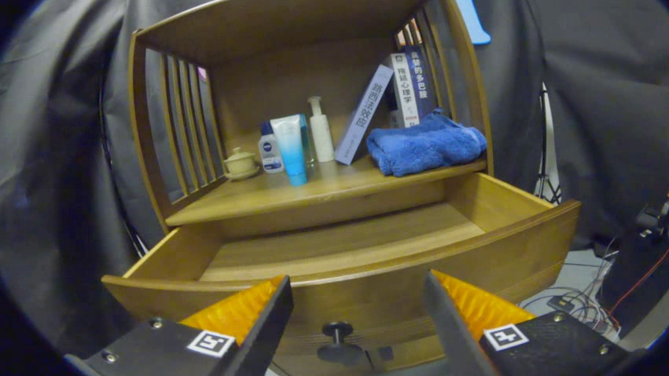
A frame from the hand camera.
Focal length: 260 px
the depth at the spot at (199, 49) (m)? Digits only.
0.440
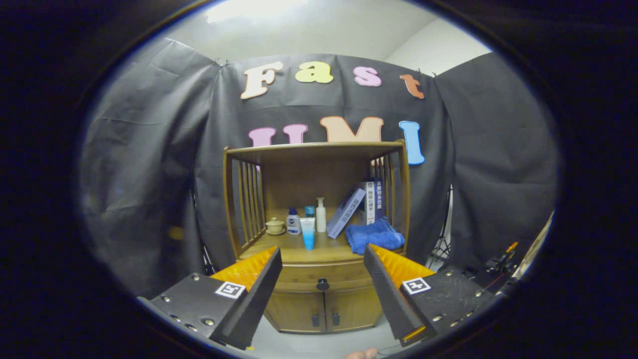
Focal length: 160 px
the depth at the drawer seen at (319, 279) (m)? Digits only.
0.406
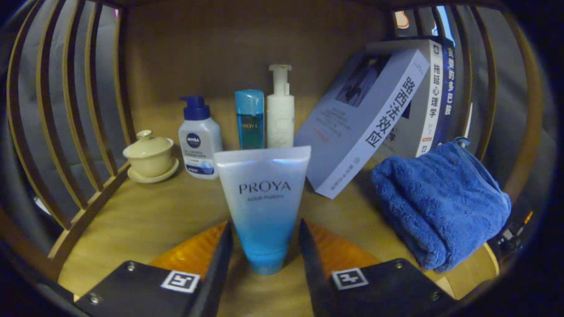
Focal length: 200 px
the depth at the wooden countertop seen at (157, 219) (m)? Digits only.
0.196
